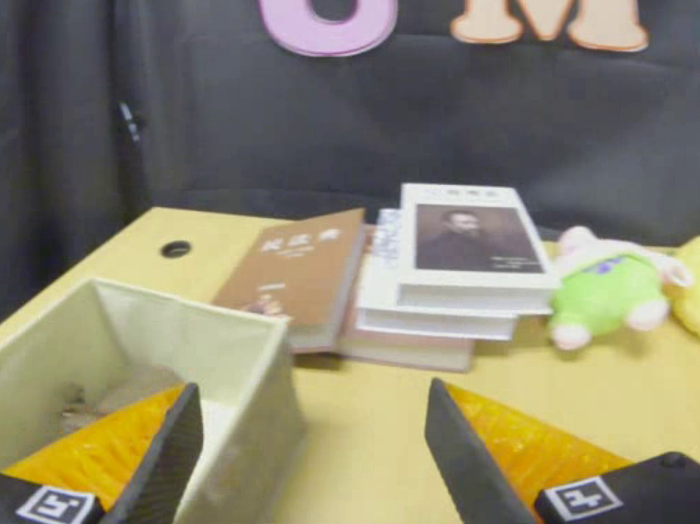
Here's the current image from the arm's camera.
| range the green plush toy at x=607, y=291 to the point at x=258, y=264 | 42.5 centimeters |
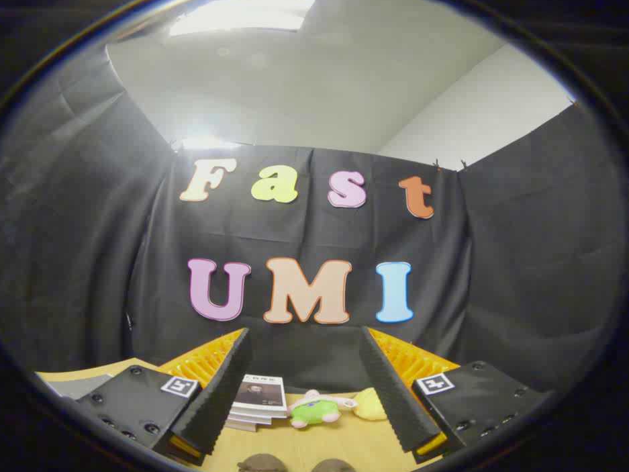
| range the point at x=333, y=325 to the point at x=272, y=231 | 54.8 centimeters |
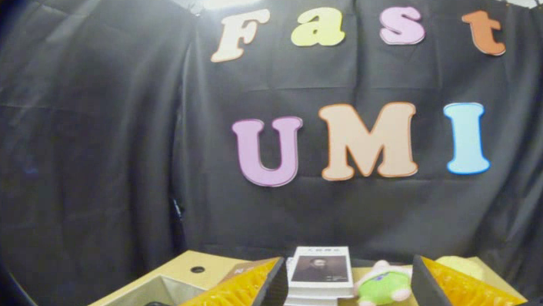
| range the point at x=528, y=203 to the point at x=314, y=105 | 101.8 centimeters |
